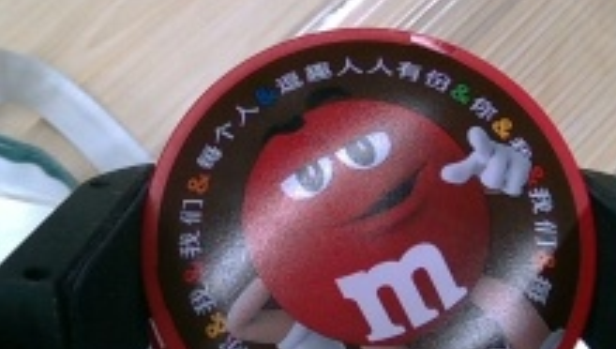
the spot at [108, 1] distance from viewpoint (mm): 318
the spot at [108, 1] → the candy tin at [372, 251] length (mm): 277
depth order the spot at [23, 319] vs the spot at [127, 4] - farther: spot at [127, 4]
